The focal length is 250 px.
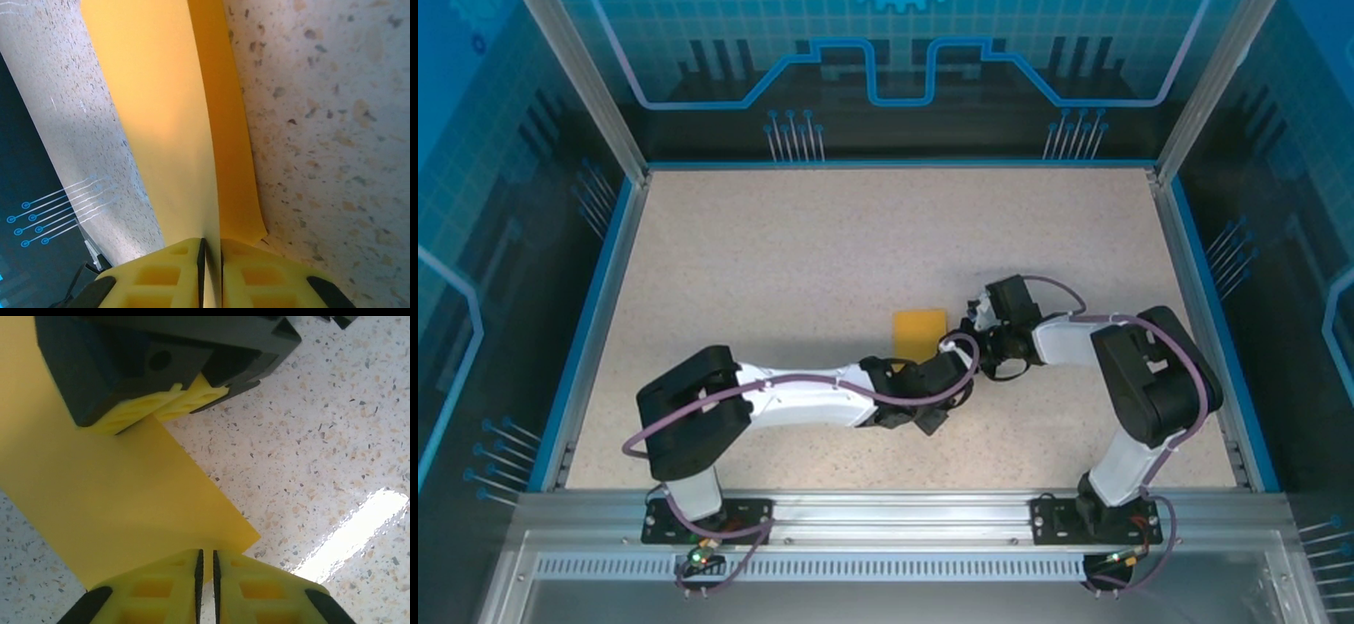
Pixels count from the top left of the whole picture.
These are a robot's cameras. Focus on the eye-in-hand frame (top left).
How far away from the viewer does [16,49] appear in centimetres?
34.8

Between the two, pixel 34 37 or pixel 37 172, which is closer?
pixel 34 37

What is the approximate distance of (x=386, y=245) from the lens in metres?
0.058

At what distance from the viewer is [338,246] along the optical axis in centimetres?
6.8

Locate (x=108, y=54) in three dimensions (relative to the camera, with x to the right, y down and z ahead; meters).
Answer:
(-0.047, -0.049, 0.120)

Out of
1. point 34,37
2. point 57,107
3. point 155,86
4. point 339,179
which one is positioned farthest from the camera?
point 57,107

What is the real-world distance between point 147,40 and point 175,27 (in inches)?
0.74

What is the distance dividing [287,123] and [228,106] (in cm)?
1.7

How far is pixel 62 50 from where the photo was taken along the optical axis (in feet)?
0.624

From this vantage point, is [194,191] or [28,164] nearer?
[194,191]

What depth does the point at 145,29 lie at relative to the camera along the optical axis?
88 millimetres

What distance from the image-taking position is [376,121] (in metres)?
0.049

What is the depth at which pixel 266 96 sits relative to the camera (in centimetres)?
6.7

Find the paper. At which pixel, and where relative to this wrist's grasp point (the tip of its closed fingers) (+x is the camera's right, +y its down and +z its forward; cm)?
[163, 128], offset (-1.9, -4.6, 1.3)

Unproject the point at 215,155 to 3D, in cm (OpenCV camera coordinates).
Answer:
(0.3, 0.0, 7.6)

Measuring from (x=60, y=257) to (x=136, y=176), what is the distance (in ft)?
2.235

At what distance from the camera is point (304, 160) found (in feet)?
0.215
